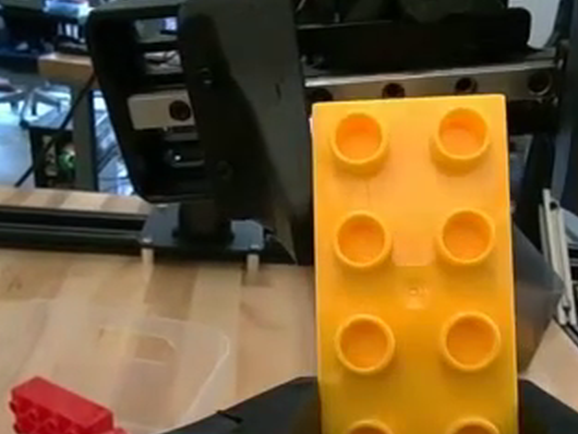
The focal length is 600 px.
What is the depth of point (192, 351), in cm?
48.4
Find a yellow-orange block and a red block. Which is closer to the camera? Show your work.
Yellow-orange block: pixel (410, 154), depth ~ 10.0 cm
Red block: pixel (61, 416), depth ~ 34.7 cm
Comparison: 10.0 < 34.7
Closer: yellow-orange block
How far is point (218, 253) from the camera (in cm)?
63.0
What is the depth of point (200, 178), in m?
0.192
